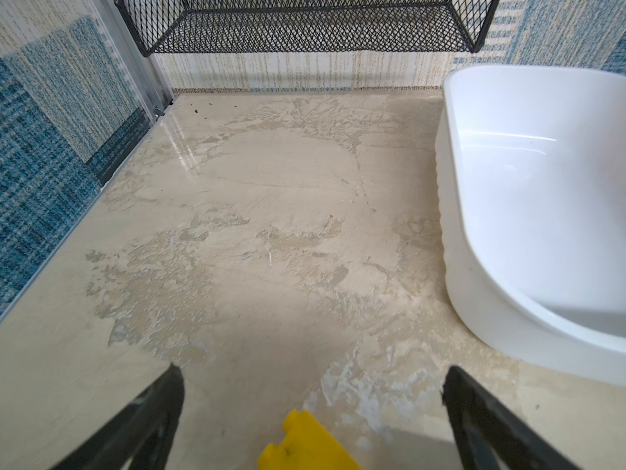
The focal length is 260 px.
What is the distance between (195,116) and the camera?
0.343 meters

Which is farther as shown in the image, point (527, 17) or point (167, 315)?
point (527, 17)

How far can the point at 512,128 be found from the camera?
267 mm

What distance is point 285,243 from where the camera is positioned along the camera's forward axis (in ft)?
0.710

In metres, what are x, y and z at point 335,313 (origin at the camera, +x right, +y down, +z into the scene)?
(0.015, 0.050, 0.180)

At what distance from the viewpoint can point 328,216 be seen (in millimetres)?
230

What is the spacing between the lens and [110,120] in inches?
13.82

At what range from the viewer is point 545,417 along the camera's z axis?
14.2 centimetres

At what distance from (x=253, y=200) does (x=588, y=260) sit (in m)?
0.265

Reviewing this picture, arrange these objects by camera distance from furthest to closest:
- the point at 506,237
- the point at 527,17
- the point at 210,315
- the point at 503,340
the point at 527,17 → the point at 506,237 → the point at 210,315 → the point at 503,340

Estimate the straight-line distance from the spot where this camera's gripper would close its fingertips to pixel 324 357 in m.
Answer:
0.073

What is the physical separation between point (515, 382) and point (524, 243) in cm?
10.0

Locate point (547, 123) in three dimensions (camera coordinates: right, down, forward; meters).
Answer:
(0.232, -0.103, 0.256)

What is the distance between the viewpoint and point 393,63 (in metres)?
0.361

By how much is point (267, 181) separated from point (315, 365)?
165 millimetres

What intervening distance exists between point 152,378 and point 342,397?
0.116 m

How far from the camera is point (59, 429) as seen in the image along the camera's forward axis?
0.150m

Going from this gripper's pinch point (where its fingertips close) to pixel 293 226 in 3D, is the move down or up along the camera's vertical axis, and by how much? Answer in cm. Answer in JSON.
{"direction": "up", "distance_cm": 5.5}

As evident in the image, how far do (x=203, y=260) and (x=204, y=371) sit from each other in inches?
3.11

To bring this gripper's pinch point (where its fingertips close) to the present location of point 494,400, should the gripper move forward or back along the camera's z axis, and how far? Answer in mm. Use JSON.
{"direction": "back", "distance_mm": 21}

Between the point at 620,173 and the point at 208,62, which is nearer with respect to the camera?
the point at 620,173

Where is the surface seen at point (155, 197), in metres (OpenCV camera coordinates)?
(-0.154, -0.035, 0.257)

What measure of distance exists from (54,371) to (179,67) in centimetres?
37.2

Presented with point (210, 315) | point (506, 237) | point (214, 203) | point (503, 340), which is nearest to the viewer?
point (503, 340)

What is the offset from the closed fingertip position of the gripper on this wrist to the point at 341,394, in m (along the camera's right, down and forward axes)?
(0.017, 0.037, 0.057)

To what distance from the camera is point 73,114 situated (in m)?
0.300

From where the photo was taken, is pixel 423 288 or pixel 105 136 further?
pixel 105 136
